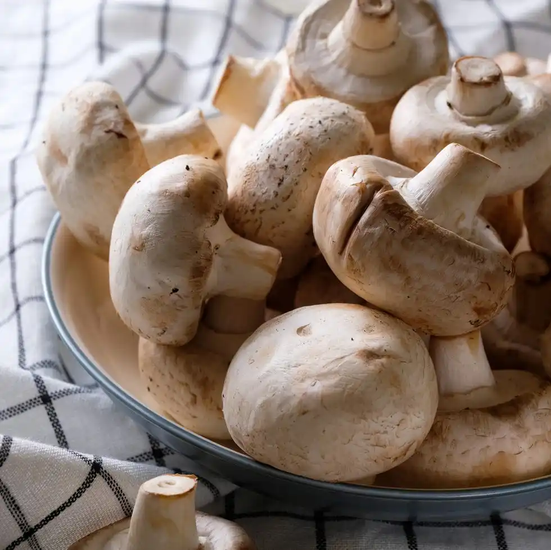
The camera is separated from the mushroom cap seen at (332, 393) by 29 cm.
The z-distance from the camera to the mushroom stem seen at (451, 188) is 31 cm.
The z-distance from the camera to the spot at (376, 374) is 29 cm.
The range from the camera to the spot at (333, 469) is 29 cm.
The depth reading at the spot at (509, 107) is 33 cm.
